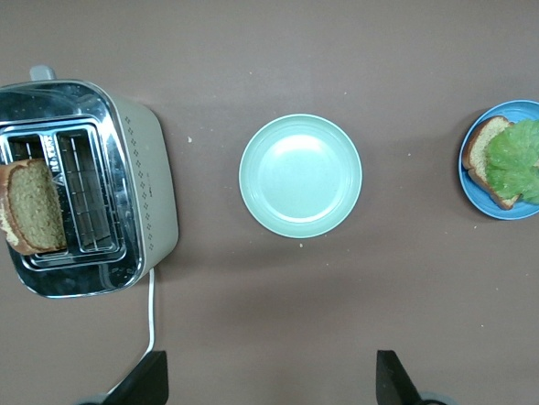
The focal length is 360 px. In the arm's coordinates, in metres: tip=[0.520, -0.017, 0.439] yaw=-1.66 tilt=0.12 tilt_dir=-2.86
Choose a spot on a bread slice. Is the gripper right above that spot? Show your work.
Bread slice: at (31, 220)
Where the gripper would land: (278, 209)
Offset right in the picture ≈ -0.267 m
Offset up in the picture ≈ 0.027 m, ignoring height (the point only appears below the landing spot because of the viewpoint)
Picture right, in the arm's axes = (cos(yaw), sin(yaw)) = (cos(-1.66), sin(-1.66)) = (-0.089, -0.996)
Picture up, in the arm's axes = (-sin(yaw), cos(yaw)) = (0.996, -0.089)
Move = offset right × picture right + offset up × picture up = -0.267 × (-0.089, -0.996) + 0.027 × (0.996, -0.089) = (0.051, 0.264) m
New position = tip + move = (0.520, -0.017) + (0.051, 0.264) = (0.571, 0.247) m
Length of the move = √(0.051² + 0.264²) = 0.269 m
Lined up (within 0.02 m)? 0.269 ≥ 0.02, so no
